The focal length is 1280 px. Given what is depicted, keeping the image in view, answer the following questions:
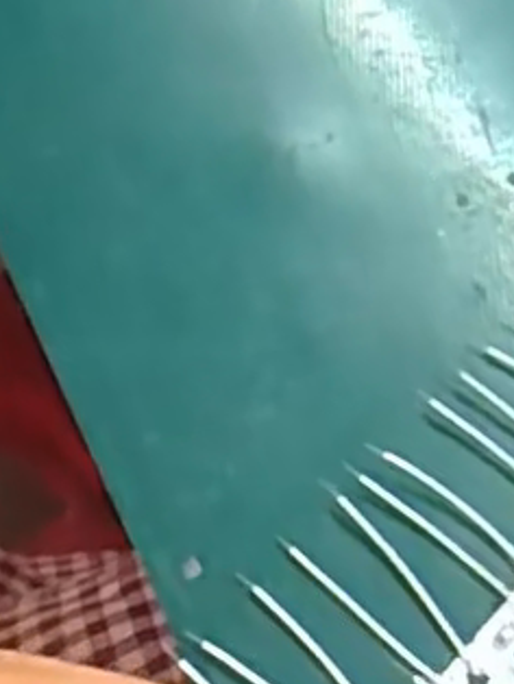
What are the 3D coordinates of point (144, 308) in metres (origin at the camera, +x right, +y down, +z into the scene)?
(-0.027, -0.008, 0.308)

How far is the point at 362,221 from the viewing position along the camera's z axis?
312 mm

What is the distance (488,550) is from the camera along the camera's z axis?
10.83 inches

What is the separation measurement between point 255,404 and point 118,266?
50mm

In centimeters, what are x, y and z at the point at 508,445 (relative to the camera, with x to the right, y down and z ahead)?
(5.6, 2.3, 28.6)

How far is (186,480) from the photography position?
28.7 centimetres

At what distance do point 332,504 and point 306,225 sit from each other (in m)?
0.070

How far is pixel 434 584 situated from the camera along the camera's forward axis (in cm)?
27.3

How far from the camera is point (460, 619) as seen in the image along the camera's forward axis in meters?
0.270

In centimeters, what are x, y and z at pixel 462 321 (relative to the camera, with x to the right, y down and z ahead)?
(4.8, -0.5, 29.9)

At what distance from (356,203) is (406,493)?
75 mm

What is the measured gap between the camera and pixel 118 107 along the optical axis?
0.326 m

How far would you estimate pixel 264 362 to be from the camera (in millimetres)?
297

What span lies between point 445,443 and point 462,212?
0.195 feet

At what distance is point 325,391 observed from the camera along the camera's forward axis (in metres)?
0.293

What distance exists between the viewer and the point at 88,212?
1.045 ft
